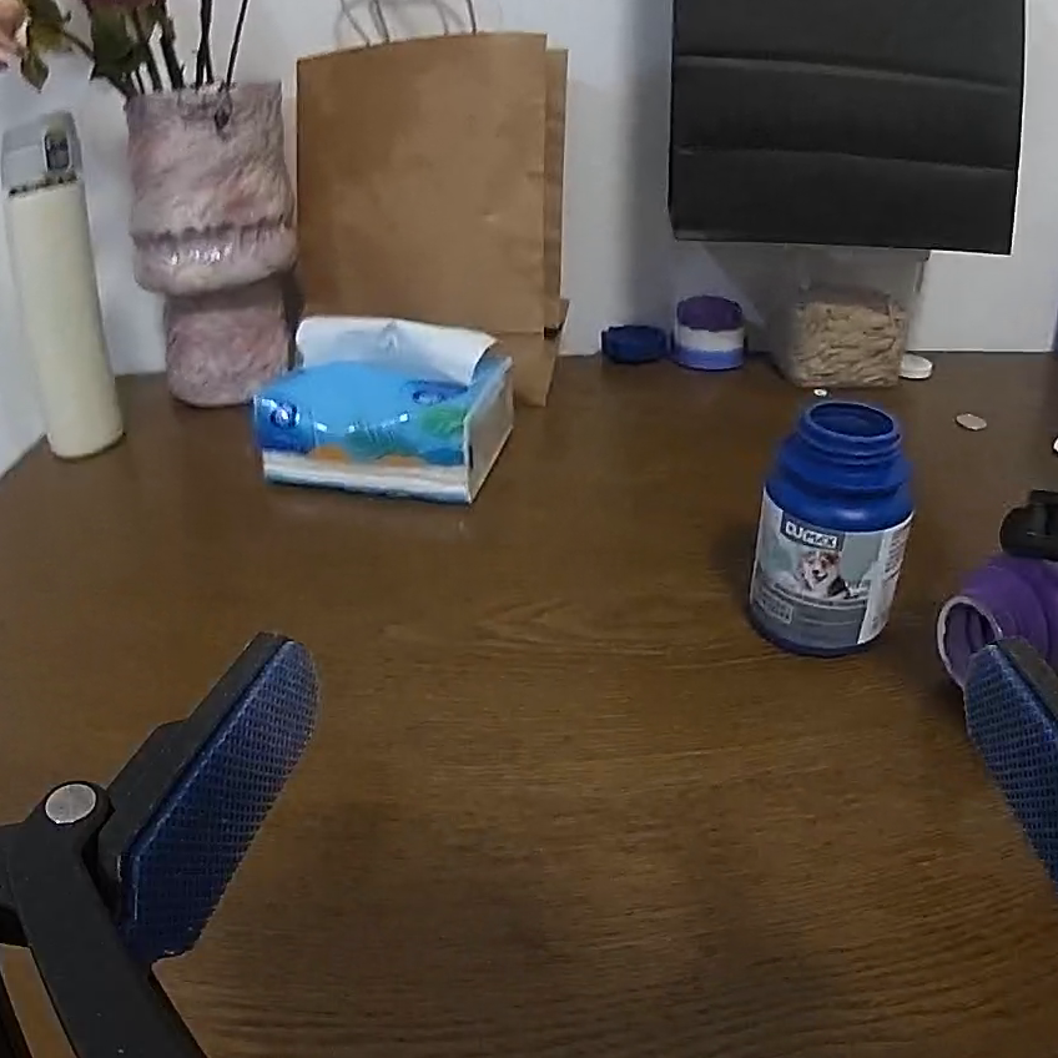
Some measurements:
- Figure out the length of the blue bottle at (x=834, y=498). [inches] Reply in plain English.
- Around 4.2 inches long.
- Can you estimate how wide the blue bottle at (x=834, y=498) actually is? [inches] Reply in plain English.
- About 2.3 inches across.
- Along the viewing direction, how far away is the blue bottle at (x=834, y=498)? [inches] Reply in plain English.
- Looks like 11.2 inches.
